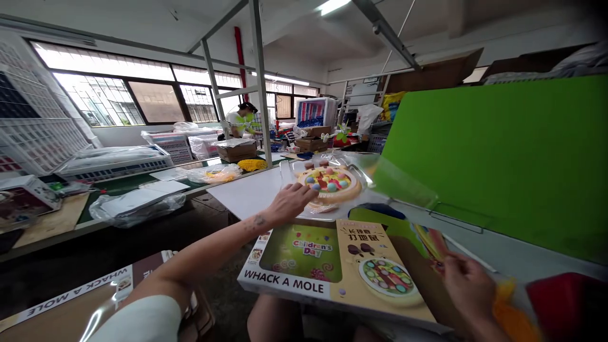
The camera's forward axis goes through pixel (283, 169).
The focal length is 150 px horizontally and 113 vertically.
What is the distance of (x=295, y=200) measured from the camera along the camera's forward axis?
1.006 feet

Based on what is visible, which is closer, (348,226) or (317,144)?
(348,226)

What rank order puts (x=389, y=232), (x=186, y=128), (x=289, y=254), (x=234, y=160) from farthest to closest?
(x=186, y=128) → (x=234, y=160) → (x=389, y=232) → (x=289, y=254)

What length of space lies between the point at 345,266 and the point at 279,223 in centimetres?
23.4

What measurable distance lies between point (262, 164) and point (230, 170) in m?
0.27

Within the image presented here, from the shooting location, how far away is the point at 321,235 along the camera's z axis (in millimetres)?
527

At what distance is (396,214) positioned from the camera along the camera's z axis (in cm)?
61.4

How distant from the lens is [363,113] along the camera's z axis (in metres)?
2.09

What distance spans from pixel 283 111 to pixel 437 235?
709.9 centimetres

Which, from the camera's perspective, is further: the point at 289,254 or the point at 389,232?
the point at 389,232

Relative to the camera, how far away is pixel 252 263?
15.04 inches

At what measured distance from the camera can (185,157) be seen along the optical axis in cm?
361.0

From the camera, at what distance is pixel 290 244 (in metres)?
0.50

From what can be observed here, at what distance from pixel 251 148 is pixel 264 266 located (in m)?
1.25

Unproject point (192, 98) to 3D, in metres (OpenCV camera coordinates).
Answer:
(-2.259, -2.355, 3.683)

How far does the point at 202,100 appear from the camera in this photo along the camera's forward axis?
14.208 ft

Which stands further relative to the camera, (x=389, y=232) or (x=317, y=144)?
(x=317, y=144)

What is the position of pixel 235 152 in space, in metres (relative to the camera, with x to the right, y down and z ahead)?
(-0.435, -0.213, 1.359)

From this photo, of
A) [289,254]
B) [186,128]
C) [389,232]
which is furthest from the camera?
[186,128]

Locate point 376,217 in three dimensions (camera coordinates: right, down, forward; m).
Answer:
(0.389, 0.263, 0.614)

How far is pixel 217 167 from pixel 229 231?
1.04m

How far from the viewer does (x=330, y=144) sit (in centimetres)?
179.8

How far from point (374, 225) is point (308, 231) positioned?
0.743 ft
